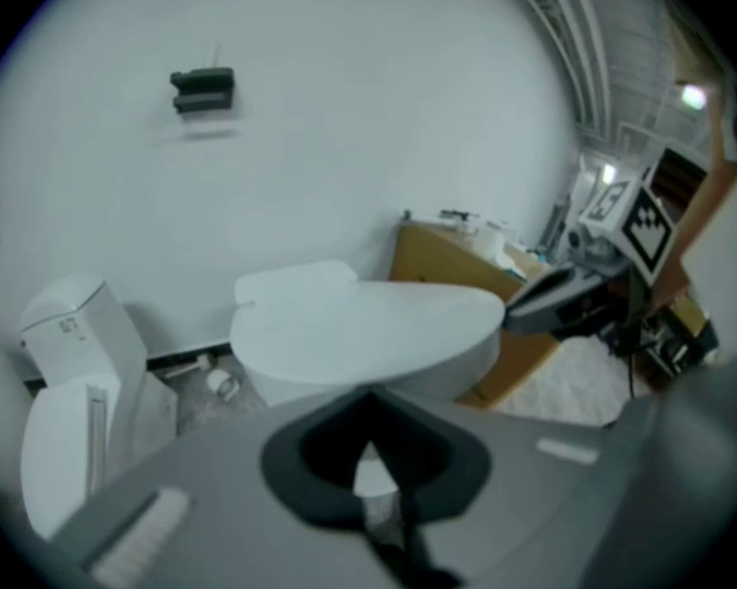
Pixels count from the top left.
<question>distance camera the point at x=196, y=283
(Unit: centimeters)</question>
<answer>57.7cm.</answer>
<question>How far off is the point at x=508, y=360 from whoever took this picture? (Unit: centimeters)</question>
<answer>54.8cm.</answer>
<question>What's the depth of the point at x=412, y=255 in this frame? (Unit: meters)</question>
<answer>0.868m.</answer>
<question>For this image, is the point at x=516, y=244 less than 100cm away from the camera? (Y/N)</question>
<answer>N.</answer>
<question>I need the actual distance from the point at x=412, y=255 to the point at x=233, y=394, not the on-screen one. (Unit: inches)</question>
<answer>40.4in.</answer>
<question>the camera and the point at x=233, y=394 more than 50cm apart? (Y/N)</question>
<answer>Y.</answer>
